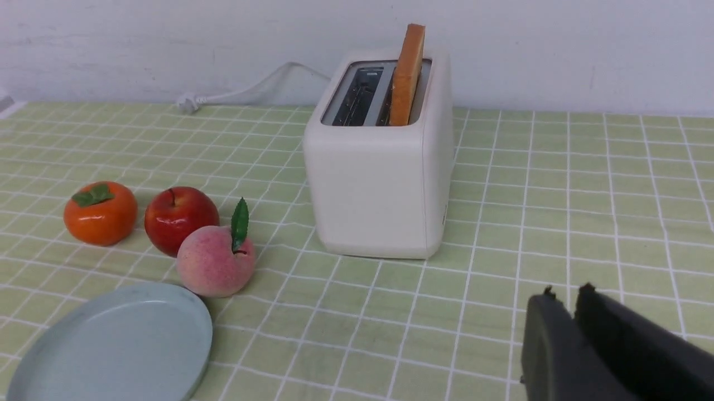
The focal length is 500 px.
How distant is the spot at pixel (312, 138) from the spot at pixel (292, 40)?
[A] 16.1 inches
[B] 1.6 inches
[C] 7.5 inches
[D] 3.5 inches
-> [A]
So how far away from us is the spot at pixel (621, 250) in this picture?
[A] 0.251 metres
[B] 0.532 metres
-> [B]
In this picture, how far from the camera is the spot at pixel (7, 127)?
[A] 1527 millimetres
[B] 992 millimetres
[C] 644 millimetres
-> [B]
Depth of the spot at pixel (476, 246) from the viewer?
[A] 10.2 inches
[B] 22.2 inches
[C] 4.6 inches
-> [B]
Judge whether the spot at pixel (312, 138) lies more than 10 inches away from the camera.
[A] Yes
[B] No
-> [A]
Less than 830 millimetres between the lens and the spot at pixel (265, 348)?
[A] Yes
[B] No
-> [A]
